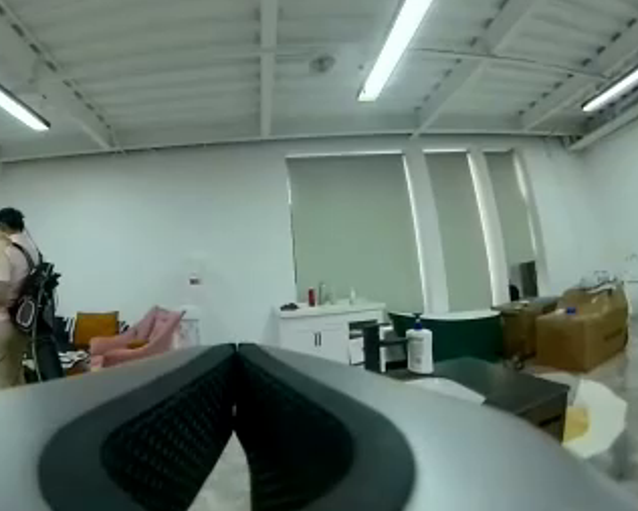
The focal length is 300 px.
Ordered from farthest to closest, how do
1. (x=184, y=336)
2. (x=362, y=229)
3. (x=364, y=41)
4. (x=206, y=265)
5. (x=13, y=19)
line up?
(x=362, y=229) > (x=206, y=265) > (x=184, y=336) > (x=364, y=41) > (x=13, y=19)

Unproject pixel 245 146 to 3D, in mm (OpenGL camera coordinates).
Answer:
(-819, 1252, -3292)

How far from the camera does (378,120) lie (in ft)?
11.189

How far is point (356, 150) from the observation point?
3613mm

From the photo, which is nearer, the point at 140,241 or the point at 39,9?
the point at 39,9

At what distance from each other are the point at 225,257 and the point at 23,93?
8.678 feet

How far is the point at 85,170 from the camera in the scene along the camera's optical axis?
2.846m

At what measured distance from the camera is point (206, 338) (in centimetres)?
303.4

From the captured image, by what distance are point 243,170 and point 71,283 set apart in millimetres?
2399

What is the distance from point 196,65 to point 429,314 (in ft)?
11.017

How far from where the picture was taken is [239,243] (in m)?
3.192

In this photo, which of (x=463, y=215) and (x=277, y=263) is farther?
(x=463, y=215)

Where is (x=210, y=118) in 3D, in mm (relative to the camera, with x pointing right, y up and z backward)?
(-1109, 1456, -2878)

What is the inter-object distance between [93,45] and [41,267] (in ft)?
5.434

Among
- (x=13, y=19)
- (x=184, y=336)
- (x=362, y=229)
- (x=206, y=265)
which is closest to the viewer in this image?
(x=13, y=19)

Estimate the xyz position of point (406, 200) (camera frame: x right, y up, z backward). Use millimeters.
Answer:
(1078, 633, -3743)

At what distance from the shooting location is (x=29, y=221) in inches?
104.38

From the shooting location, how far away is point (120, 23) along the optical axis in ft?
4.481

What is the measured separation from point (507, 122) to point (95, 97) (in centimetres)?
496.9

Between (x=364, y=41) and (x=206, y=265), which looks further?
(x=206, y=265)

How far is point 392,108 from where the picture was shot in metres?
3.281

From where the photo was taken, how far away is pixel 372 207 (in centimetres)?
362.7

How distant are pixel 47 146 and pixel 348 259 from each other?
3.899m
